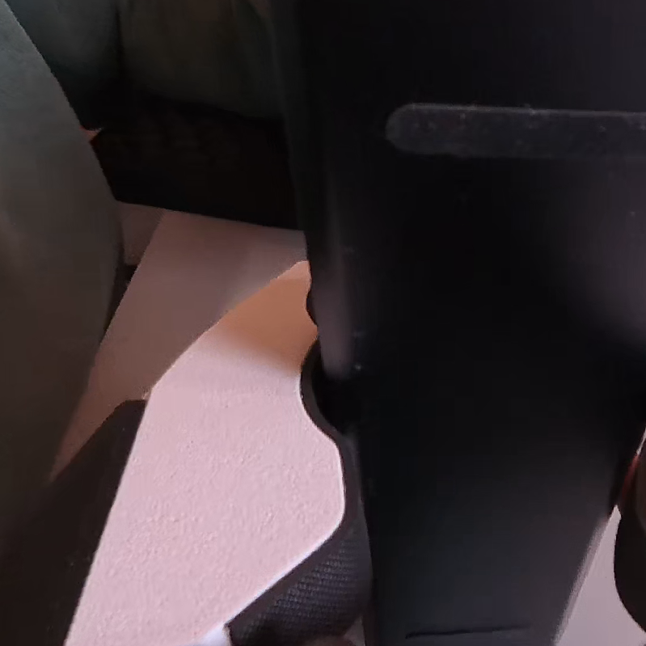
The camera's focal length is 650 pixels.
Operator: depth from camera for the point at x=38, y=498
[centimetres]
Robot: 24.7 centimetres
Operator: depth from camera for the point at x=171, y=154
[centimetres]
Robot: 35.0 centimetres
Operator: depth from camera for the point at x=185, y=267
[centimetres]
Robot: 31.4 centimetres
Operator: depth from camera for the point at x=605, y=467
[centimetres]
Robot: 9.6 centimetres
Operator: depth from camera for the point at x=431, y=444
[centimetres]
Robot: 9.5 centimetres
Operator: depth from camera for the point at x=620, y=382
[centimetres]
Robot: 8.4 centimetres
